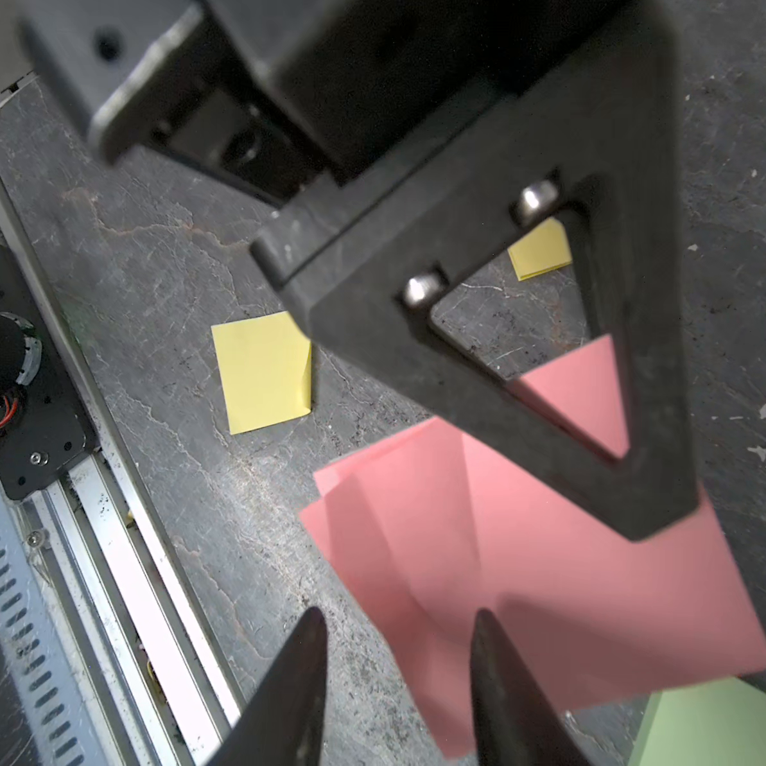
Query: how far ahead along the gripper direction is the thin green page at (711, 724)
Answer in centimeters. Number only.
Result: 7.4
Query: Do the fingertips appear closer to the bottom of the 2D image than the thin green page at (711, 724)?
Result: Nope.
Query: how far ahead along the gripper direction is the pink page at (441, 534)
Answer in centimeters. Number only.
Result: 0.9
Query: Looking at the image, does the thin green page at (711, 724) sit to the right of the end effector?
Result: Yep.
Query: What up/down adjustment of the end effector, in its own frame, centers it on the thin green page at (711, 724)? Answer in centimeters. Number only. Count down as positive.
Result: 17.8
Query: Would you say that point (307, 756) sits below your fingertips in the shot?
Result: Yep.
